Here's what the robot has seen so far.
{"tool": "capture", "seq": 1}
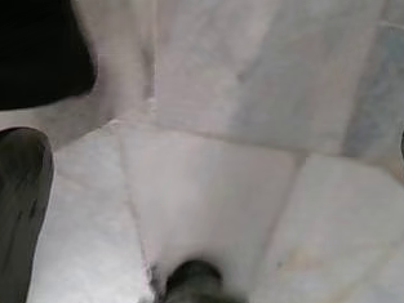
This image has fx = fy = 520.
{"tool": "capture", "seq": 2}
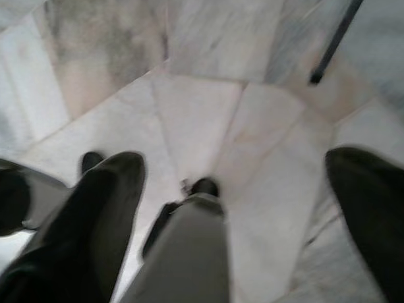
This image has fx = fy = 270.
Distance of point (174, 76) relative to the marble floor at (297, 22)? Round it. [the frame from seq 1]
6 inches
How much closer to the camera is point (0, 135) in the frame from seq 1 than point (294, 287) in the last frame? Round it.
22 inches
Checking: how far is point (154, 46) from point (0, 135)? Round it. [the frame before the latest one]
22 inches
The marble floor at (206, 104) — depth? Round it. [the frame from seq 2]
25 inches
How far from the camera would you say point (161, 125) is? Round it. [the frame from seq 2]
25 inches
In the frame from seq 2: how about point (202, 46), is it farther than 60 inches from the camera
no
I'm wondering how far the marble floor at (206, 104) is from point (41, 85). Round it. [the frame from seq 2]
17 inches
